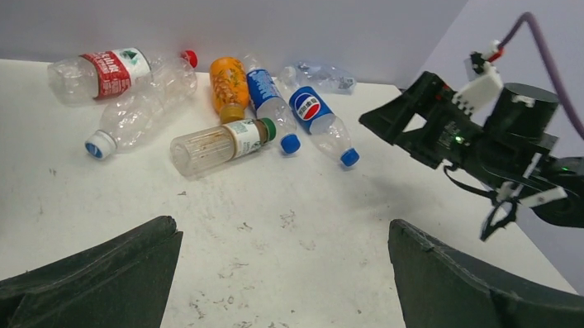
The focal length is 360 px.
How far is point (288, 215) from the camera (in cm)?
52.9
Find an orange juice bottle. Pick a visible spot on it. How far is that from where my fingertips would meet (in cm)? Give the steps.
Where the fingertips would meet: pixel (281, 224), depth: about 14.9 cm
Orange juice bottle: pixel (229, 78), depth: about 58.9 cm
Forward = object depth - fingertip depth = 58.9 - 14.9 = 44.0 cm
Right of the fingertips: about -10.1 cm
Down from the fingertips: about -19.1 cm
Total distance = sqrt(forward^2 + right^2 + down^2) = sqrt(44.0^2 + (-10.1)^2 + (-19.1)^2) = 49.0 cm
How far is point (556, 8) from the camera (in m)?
0.695
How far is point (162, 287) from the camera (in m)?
0.131
